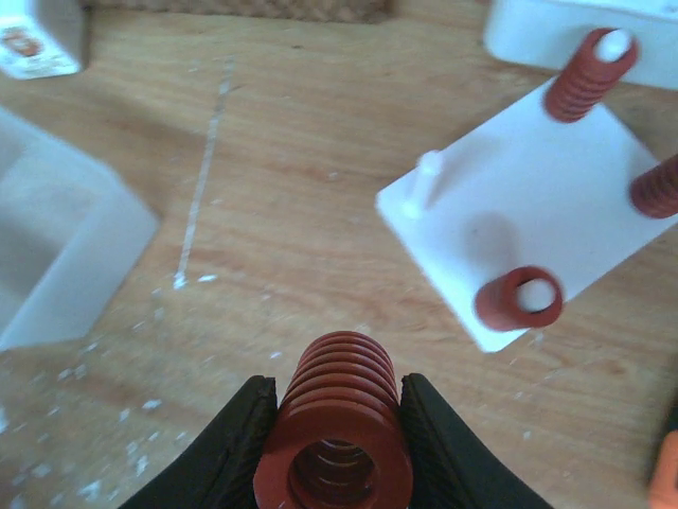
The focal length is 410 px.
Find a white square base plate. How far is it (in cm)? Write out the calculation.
Location: (531, 191)
Edge pixels: (429, 278), (631, 134)
Size in pixels = √((631 - 429)² + (278 - 134)²) = 248 px
Real size ≈ 16.2 cm
Depth = focal length × real size / size in pixels = 410 × 16.2 / 248 = 26.8 cm
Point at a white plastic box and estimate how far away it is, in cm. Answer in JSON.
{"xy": [69, 259], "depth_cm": 21.0}
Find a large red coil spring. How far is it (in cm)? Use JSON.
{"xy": [335, 450], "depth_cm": 9.1}
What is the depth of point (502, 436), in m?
0.239
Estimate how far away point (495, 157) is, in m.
0.265
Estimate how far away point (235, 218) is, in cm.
28.2
